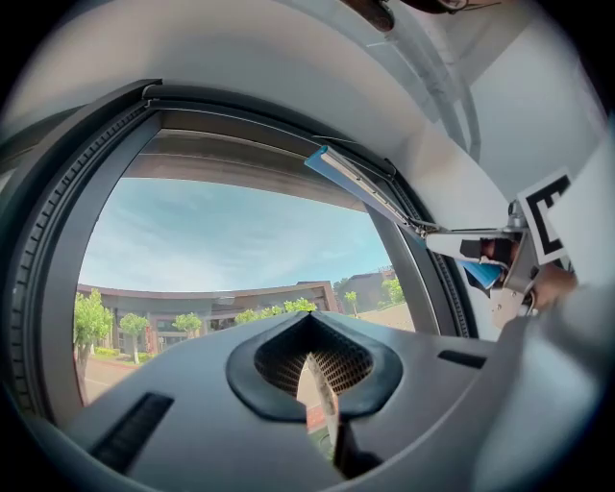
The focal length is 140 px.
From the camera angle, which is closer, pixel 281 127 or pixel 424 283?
pixel 281 127

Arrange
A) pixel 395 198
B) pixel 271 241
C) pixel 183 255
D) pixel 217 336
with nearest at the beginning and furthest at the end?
pixel 217 336
pixel 183 255
pixel 271 241
pixel 395 198

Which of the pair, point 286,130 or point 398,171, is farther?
point 398,171

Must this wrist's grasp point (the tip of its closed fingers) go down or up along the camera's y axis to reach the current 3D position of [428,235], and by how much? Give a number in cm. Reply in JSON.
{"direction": "up", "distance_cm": 6.0}

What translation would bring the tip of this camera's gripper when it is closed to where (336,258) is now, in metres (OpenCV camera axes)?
(0.079, -0.001, 0.332)

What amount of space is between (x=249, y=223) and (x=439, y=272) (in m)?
0.58

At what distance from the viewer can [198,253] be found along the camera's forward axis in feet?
0.90

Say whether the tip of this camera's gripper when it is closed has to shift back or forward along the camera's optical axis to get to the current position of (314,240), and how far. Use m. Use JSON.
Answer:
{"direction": "forward", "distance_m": 0.319}

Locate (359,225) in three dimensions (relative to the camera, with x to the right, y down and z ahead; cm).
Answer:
(20.3, -6.3, 55.4)

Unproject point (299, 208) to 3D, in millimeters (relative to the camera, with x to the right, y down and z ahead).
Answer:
(-30, -105, 450)

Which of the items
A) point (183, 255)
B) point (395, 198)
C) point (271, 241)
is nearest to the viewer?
point (183, 255)

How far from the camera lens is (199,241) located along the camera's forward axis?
282 mm

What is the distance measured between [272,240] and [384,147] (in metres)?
0.60

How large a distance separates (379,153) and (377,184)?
146 millimetres

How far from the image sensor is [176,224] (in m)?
0.27

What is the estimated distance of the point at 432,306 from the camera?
35.9cm

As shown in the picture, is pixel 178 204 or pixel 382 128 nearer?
pixel 178 204

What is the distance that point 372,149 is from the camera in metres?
0.52

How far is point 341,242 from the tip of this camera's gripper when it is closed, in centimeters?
38.2

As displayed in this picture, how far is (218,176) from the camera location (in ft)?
1.16

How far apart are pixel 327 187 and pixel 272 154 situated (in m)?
0.24

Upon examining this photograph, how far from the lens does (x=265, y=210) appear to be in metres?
0.39

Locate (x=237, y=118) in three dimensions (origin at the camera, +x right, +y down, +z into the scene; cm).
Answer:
(-16.4, -28.4, 25.5)

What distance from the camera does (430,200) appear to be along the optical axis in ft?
1.43

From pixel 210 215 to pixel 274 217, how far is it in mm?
166

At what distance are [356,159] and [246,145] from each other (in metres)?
0.33

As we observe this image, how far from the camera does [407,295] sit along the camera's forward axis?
0.46 m
